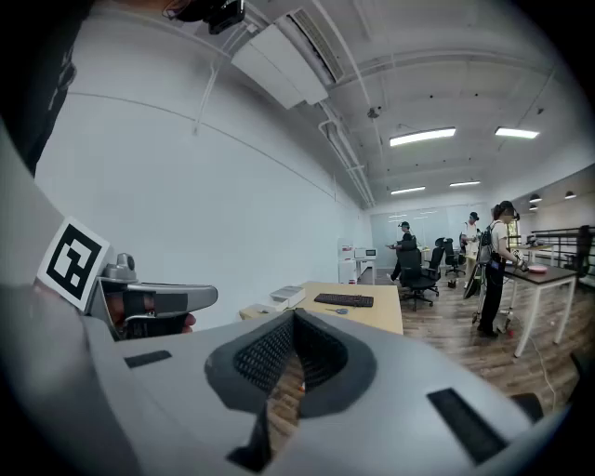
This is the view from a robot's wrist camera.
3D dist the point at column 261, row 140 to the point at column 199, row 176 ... 0.78 m
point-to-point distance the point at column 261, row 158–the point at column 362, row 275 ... 4.38 m
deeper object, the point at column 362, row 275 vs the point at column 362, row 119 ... The point at column 362, row 275
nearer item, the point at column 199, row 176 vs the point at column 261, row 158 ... The point at column 199, row 176
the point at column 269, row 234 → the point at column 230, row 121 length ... 1.05 m
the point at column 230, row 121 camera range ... 0.90 m
